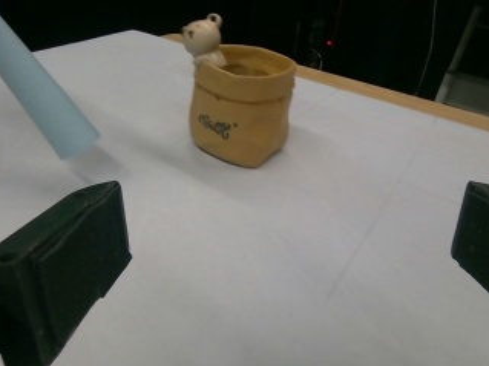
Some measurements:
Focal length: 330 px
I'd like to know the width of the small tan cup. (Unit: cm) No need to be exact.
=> That'd be about 8 centimeters.
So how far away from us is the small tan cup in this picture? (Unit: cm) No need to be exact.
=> 24 centimeters, roughly.
